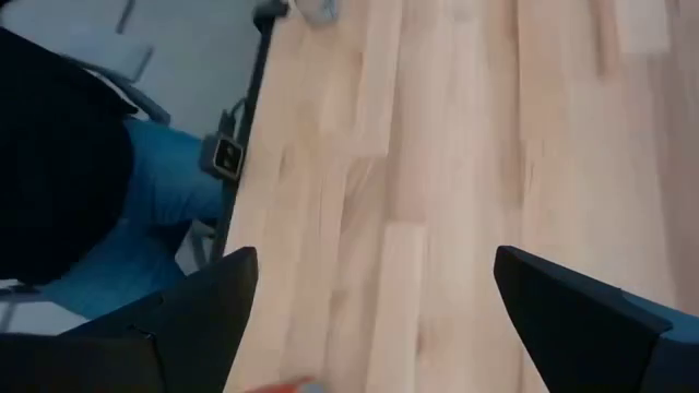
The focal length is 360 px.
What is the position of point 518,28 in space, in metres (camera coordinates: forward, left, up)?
(0.407, -0.200, 0.196)

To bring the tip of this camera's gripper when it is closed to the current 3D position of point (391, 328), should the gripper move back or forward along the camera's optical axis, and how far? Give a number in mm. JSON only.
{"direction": "forward", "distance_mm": 241}

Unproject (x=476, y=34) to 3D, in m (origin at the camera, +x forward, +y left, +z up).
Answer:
(0.423, -0.157, 0.197)

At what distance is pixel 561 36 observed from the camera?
386 millimetres

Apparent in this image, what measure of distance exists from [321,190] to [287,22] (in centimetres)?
28.9

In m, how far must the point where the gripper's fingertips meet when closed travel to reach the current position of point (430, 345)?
0.264

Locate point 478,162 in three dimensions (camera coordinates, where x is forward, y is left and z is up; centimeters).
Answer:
(37.3, -14.0, 3.8)

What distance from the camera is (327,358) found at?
361 millimetres

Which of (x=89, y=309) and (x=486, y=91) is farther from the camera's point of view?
(x=89, y=309)

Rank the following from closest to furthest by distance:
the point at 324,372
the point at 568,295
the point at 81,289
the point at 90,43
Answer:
the point at 568,295 → the point at 324,372 → the point at 81,289 → the point at 90,43

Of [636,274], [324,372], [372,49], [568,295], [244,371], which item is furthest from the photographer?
[372,49]

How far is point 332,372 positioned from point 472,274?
170mm

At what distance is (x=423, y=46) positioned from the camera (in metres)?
0.443

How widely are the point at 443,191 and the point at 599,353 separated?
1.029 feet

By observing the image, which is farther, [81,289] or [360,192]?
[81,289]

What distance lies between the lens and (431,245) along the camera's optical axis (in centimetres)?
36.2

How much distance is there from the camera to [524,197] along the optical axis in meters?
0.347

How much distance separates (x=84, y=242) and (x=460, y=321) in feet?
1.885

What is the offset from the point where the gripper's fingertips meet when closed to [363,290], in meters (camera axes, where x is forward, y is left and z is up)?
(0.262, -0.008, -0.078)

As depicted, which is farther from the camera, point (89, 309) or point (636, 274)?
point (89, 309)

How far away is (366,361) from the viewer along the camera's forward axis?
34.8 centimetres

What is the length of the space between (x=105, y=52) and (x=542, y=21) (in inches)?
27.34

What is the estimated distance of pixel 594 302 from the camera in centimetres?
7.0

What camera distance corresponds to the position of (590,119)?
0.349 meters

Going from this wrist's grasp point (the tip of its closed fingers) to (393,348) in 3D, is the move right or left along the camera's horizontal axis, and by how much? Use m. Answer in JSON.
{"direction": "right", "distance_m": 0.036}

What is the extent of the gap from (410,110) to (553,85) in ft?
0.499

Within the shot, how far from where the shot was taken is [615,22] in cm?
37.2
